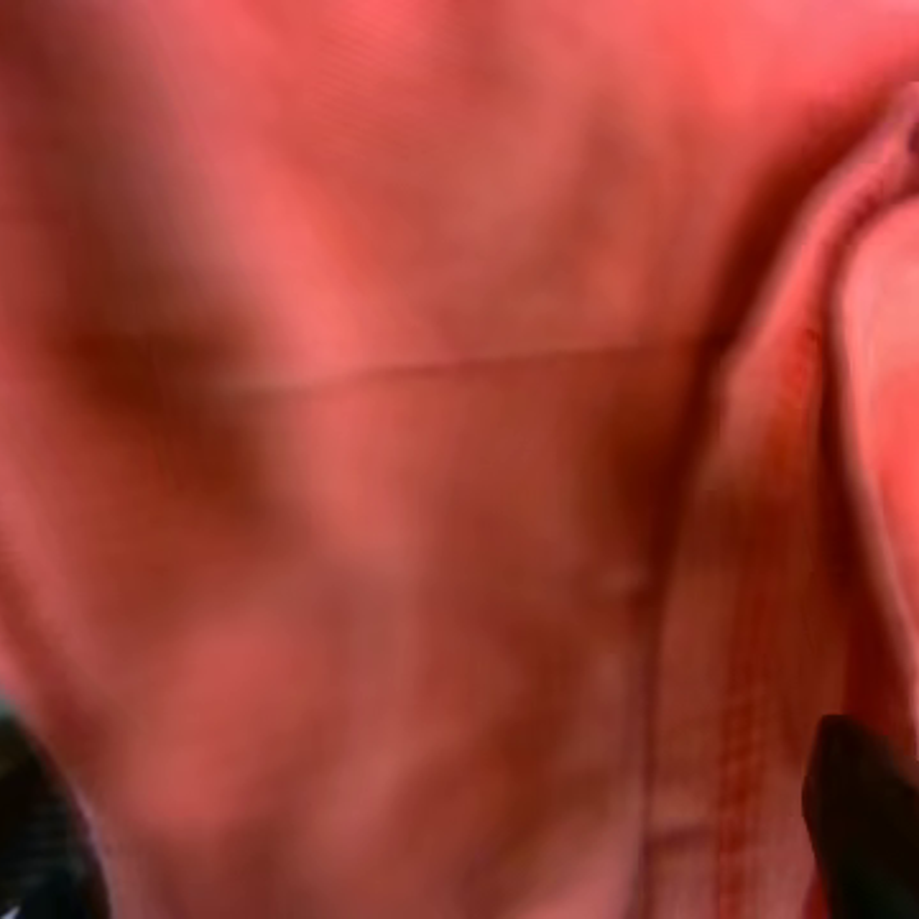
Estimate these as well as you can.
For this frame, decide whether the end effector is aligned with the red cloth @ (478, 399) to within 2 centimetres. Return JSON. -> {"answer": false}
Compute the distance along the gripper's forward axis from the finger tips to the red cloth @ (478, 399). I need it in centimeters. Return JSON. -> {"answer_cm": 3.0}
